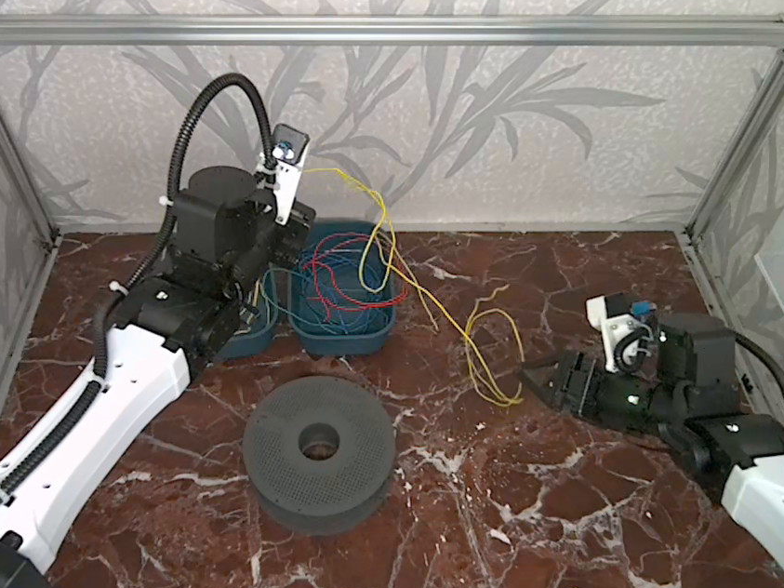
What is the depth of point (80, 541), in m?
0.881
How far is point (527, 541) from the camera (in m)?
0.881
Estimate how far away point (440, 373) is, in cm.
104.5
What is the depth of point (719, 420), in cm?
59.9
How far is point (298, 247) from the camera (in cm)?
69.3
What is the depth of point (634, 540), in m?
0.884
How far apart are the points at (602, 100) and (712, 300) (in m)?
0.401
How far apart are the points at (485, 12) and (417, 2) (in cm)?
10.0
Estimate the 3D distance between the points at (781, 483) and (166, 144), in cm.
96.2
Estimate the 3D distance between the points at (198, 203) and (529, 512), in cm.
62.7
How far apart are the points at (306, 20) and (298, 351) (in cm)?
49.0
